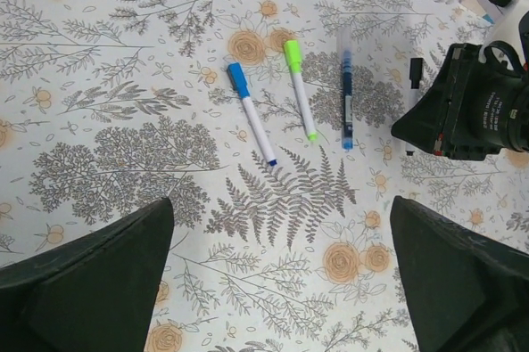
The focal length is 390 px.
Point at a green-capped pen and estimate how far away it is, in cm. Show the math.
Location: (292, 50)
Edges: (289, 40), (312, 140)
Size in the image = √((312 − 289)² + (140 − 40)²) = 103 px
True size ≈ 10.7 cm
Depth = focal length × true size ÷ size in the image = 390 × 10.7 ÷ 103 = 40.5 cm
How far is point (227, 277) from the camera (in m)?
0.343
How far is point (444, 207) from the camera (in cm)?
43.6
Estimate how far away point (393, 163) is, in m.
0.425
